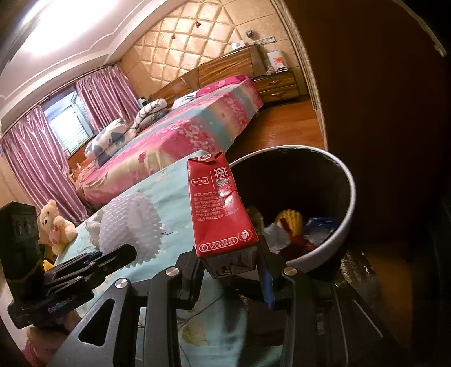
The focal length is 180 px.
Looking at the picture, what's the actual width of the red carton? 0.030 m
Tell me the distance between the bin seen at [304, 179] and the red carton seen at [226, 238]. 0.180 m
